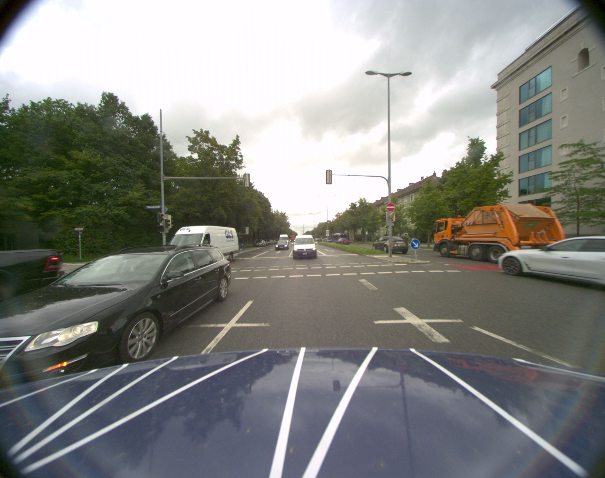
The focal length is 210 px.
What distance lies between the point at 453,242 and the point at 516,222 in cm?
405

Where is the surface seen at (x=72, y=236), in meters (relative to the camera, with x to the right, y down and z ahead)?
(-17.47, -0.40, 16.02)

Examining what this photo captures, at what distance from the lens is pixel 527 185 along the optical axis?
83.1 feet

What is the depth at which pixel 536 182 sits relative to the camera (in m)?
24.6

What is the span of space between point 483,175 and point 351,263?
15200mm

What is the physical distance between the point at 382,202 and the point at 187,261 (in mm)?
73385

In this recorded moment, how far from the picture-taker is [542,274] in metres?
6.80

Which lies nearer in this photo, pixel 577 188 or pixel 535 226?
pixel 535 226

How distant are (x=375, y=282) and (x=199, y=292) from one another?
5.75 m

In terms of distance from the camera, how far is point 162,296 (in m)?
3.31

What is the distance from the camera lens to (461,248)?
14047 mm

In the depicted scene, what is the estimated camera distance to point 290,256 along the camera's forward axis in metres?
19.1

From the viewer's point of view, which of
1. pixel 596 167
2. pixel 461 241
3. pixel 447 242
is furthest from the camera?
pixel 596 167

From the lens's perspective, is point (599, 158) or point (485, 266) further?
point (599, 158)

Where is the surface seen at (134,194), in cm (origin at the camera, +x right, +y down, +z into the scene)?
(-1447, -400, 1816)

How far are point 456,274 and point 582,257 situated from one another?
3473 millimetres

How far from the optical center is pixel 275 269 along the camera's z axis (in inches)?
442

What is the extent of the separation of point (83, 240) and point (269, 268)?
51.2ft

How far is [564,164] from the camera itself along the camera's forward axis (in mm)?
20281

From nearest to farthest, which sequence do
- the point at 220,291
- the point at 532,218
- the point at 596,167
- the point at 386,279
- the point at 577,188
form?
the point at 220,291 → the point at 386,279 → the point at 532,218 → the point at 596,167 → the point at 577,188

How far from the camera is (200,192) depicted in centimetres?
2248

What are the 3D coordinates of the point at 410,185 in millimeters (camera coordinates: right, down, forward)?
(31895, -16722, 63288)

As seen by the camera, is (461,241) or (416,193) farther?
(416,193)
